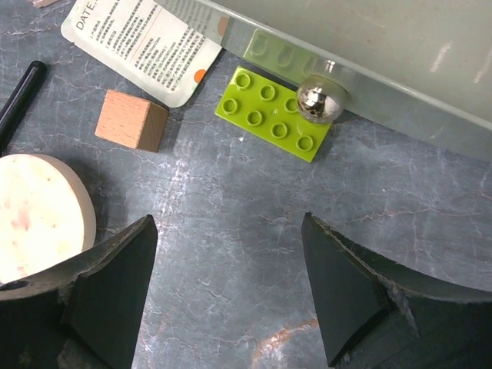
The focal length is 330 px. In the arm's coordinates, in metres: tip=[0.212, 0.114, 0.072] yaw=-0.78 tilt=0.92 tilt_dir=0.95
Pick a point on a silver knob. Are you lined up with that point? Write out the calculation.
Silver knob: pixel (320, 92)
Going straight down, the gripper lands at: (250, 212)
Gap right in the picture ~ 0.041 m
Gap up in the picture ~ 0.057 m
Picture right, in the arm's axes = (cos(yaw), sin(yaw)) = (cos(-0.78), sin(-0.78)) = (0.711, -0.703)
Picture up, in the arm's axes = (-sin(yaw), cos(yaw)) = (0.703, 0.711)
Move = gap right * picture right + gap up * picture up = 0.041 * (0.711, -0.703) + 0.057 * (0.703, 0.711) = (0.069, 0.012) m
Goal = tip + move = (0.212, 0.114) + (0.069, 0.012) = (0.281, 0.126) m
Distance to move = sqrt(0.069**2 + 0.012**2) = 0.070 m
Lined up (within 0.02 m)? 0.070 >= 0.02, so no
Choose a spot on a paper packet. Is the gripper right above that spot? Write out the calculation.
Paper packet: pixel (128, 32)
Going straight down, the gripper lands at: (250, 212)
Gap right in the picture ~ -0.081 m
Gap up in the picture ~ 0.121 m
Picture right, in the arm's axes = (cos(yaw), sin(yaw)) = (cos(-0.78), sin(-0.78)) = (0.711, -0.703)
Picture up, in the arm's axes = (-sin(yaw), cos(yaw)) = (0.703, 0.711)
Move = gap right * picture right + gap up * picture up = -0.081 * (0.711, -0.703) + 0.121 * (0.703, 0.711) = (0.027, 0.143) m
Goal = tip + move = (0.212, 0.114) + (0.027, 0.143) = (0.239, 0.257) m
Distance to move = sqrt(0.027**2 + 0.143**2) = 0.146 m
Lined up (within 0.02 m)? 0.146 >= 0.02, so no
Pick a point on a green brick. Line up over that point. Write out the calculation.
Green brick: pixel (257, 105)
Going straight down, the gripper lands at: (250, 212)
Gap right in the picture ~ 0.007 m
Gap up in the picture ~ 0.063 m
Picture right, in the arm's axes = (cos(yaw), sin(yaw)) = (cos(-0.78), sin(-0.78)) = (0.711, -0.703)
Picture up, in the arm's axes = (-sin(yaw), cos(yaw)) = (0.703, 0.711)
Move = gap right * picture right + gap up * picture up = 0.007 * (0.711, -0.703) + 0.063 * (0.703, 0.711) = (0.049, 0.040) m
Goal = tip + move = (0.212, 0.114) + (0.049, 0.040) = (0.261, 0.154) m
Distance to move = sqrt(0.049**2 + 0.040**2) = 0.063 m
Lined up before moving (within 0.02 m)? 0.063 >= 0.02, so no
